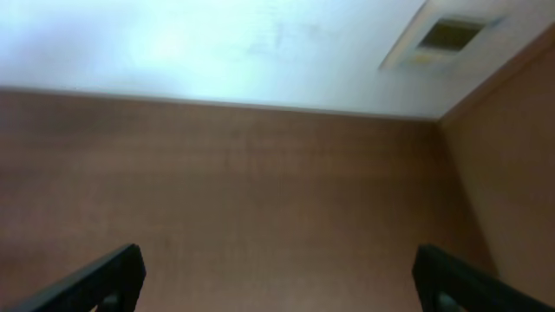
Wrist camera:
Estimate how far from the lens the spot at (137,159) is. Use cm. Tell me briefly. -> Around 47.5 centimetres.
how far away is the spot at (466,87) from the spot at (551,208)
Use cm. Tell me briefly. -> Approximately 25.8 centimetres.
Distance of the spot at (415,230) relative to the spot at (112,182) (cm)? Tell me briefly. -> I'd say 53.5 centimetres.
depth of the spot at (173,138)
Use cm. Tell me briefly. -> 50.8 centimetres.
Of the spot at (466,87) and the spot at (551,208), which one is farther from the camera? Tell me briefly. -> The spot at (466,87) is farther.
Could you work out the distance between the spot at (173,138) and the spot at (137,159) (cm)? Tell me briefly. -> Close to 7.1 centimetres.
